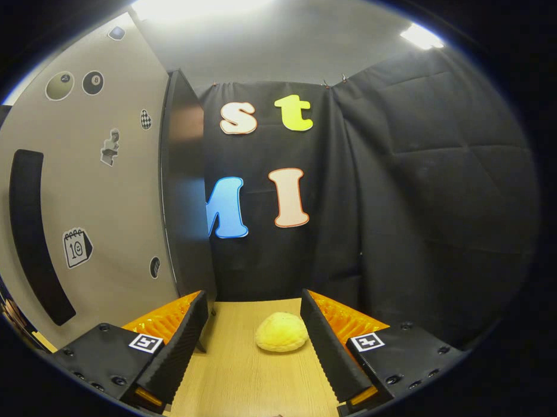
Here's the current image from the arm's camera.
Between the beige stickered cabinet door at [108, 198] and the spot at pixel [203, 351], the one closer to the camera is the beige stickered cabinet door at [108, 198].
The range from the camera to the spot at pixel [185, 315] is 90 mm.
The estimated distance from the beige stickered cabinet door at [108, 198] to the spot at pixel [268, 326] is 563 mm.
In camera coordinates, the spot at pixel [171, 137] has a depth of 321 mm.
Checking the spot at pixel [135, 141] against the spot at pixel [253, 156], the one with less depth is the spot at pixel [135, 141].
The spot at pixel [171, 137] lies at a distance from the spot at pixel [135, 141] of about 112 mm.
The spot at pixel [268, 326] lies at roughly 482 mm from the camera.
